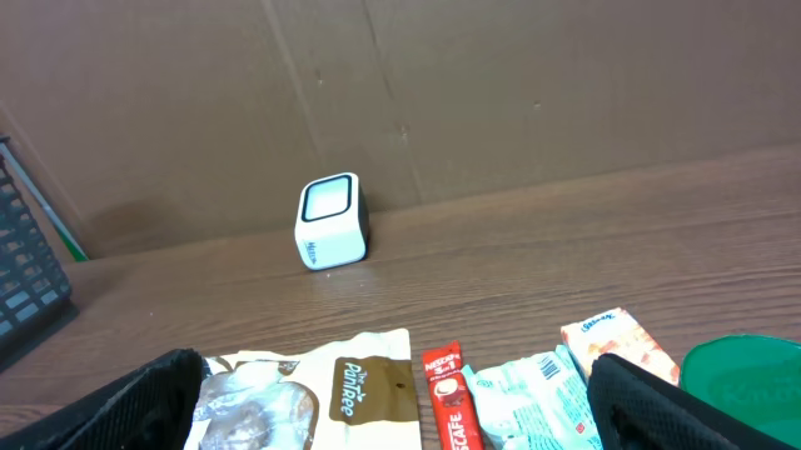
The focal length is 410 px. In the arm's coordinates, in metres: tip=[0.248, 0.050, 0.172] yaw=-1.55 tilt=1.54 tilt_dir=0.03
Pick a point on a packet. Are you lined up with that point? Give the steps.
Packet: at (329, 398)
Where the gripper would land if lowered vertically: below the picture
Error right in the picture ≈ -0.099 m
Error up in the picture ≈ 0.147 m
Picture right, in the arm's axes = (cos(yaw), sin(yaw)) = (cos(-1.55), sin(-1.55)) = (0.021, -1.000)
Picture up, in the arm's axes = (-sin(yaw), cos(yaw)) = (1.000, 0.021)
Move = error right × picture right + error up × picture up = -0.099 × (0.021, -1.000) + 0.147 × (1.000, 0.021) = (0.145, 0.102) m
New position = tip + move = (0.248, 0.050) + (0.145, 0.102) = (0.393, 0.152) m
Distance to move = √(0.145² + 0.102²) = 0.177 m
Lined up (within 0.02 m)? 0.177 ≥ 0.02, so no
